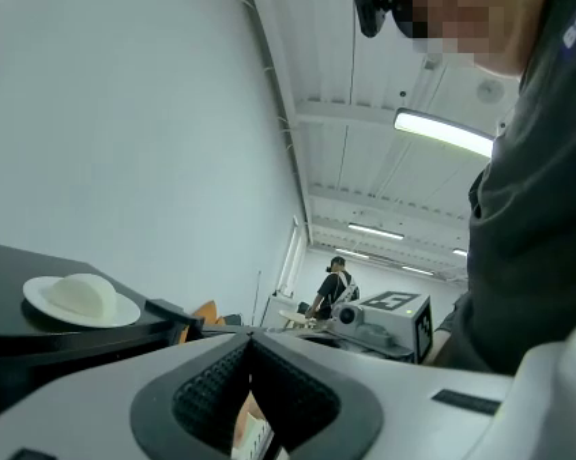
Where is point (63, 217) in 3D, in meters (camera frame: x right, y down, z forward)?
(-0.659, -0.039, 0.389)

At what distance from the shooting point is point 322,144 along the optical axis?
2.618 metres

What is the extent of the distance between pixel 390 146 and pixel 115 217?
270.0 centimetres

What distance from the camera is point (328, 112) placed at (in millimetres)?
1895

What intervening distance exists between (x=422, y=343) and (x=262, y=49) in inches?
78.97

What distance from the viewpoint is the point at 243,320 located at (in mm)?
2244

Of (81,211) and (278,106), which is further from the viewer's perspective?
(278,106)

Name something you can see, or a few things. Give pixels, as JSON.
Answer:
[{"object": "person", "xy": [332, 282]}, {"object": "plate", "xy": [40, 291]}]

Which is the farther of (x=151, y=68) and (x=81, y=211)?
(x=151, y=68)

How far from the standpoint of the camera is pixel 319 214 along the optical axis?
183.54 inches

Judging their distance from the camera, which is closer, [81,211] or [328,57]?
[81,211]

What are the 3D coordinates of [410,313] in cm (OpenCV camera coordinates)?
(11.2, 7.4, 17.2)

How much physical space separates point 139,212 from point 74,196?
285 millimetres

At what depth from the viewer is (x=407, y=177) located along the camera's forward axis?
9.119 ft

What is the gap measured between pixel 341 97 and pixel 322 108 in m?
0.214

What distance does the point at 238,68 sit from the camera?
3.781 ft

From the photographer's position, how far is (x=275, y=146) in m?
2.131

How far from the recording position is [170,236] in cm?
90.6
